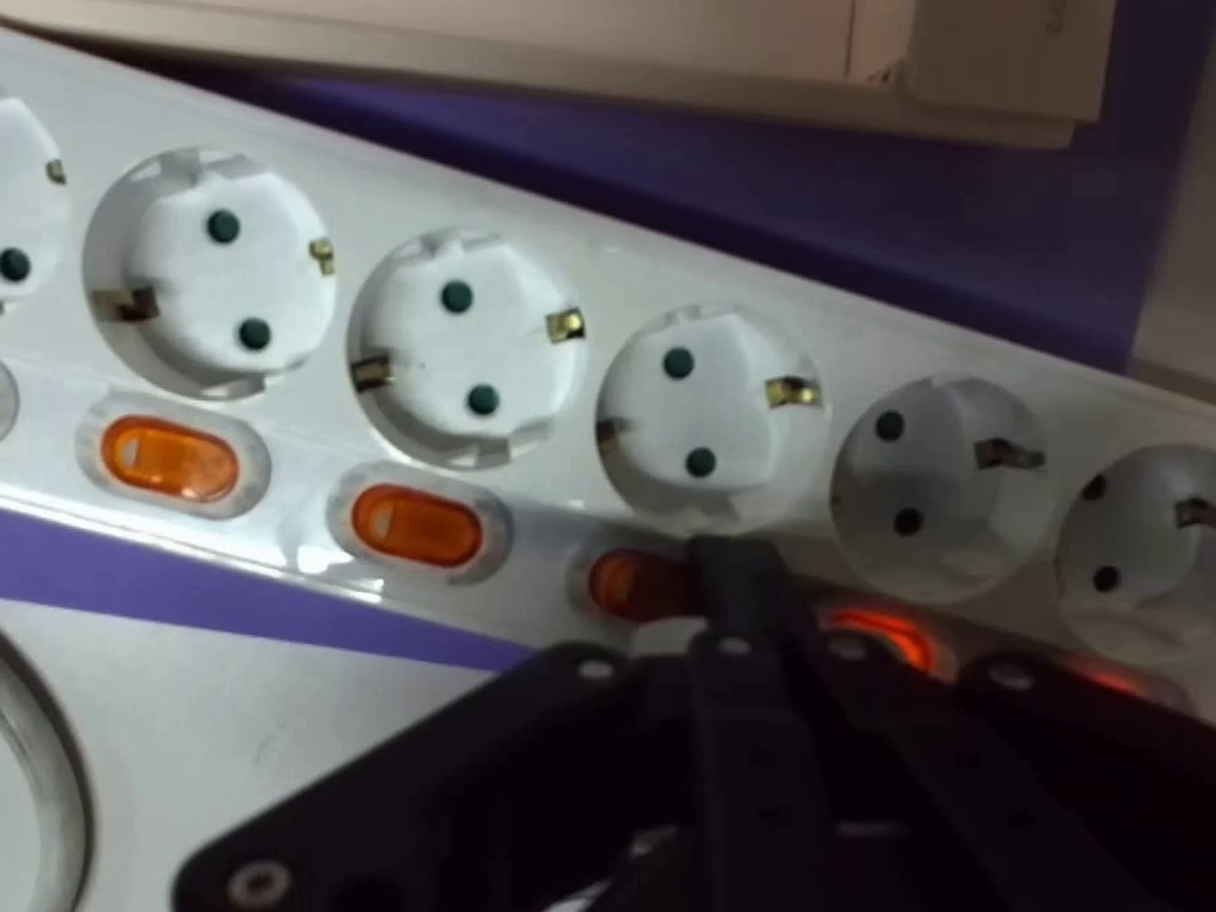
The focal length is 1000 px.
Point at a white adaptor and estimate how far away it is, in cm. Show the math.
Location: (209, 249)
Edges: (210, 150), (210, 396)
Span in pixels = 396 - 150 = 246 px
Actual span ≈ 4.0 cm
Distance = focal length · actual span / span in pixels = 1000 · 4.0 / 246 = 16.3 cm
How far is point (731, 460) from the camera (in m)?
0.186
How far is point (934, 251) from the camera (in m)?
0.205
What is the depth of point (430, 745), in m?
0.105
